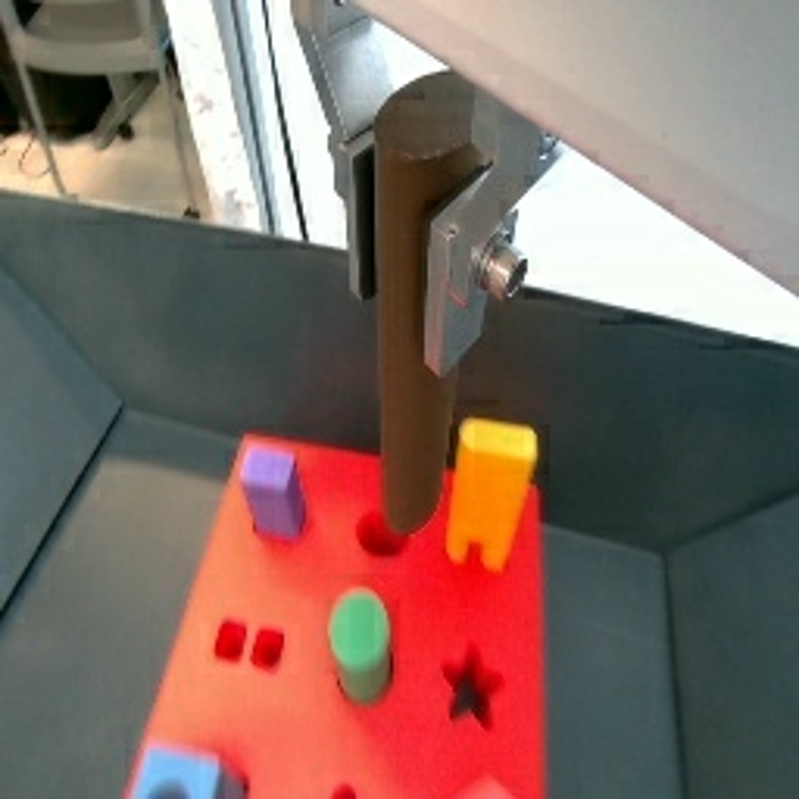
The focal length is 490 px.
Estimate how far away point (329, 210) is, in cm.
41.8
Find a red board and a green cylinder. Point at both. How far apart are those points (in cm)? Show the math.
Red board: at (279, 716), depth ≈ 28.7 cm
Green cylinder: at (360, 632), depth ≈ 26.1 cm
Difference across the image ≈ 6.9 cm
Depth difference = 28.7 - 26.1 = 2.6 cm
Distance = √(difference across the image² + depth difference²) = √(6.9² + 2.6²) = 7.4 cm
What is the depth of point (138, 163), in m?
1.90
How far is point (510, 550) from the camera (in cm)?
33.7
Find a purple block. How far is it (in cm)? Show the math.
Pixel: (269, 479)
Edges: (248, 496), (296, 487)
Span in the image = √((296 - 248)² + (496 - 487)²) = 49 px
Physical span ≈ 3.3 cm
Depth = focal length · physical span / span in the image = 490 · 3.3 / 49 = 33.0 cm
